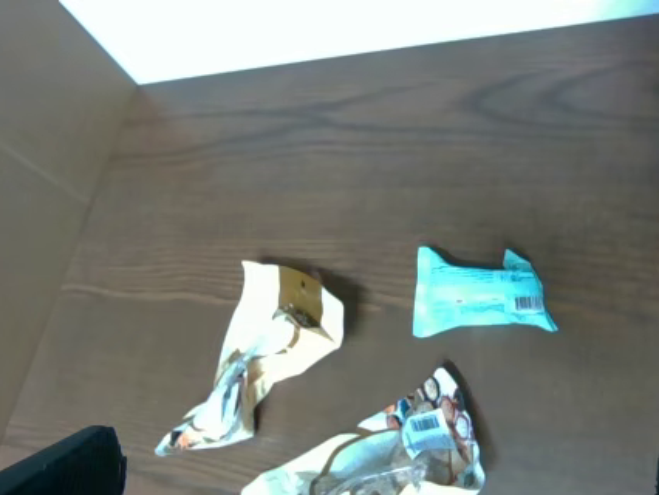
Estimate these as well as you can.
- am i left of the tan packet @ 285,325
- No
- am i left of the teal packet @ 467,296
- Yes
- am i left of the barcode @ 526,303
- Yes
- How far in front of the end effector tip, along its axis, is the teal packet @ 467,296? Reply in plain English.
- 12.6 inches forward.
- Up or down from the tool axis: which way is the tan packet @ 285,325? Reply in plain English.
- Go down.
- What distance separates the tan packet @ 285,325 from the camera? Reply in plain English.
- Somewhere near 18.7 inches.
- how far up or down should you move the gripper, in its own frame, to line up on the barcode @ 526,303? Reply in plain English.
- The gripper should go 5.3 inches down.
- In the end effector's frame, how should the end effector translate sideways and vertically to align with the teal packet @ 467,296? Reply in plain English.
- Shift 3.7 inches right and 5.3 inches down.
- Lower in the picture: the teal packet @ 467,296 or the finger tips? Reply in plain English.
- In the picture, the finger tips appear lower than the teal packet @ 467,296.
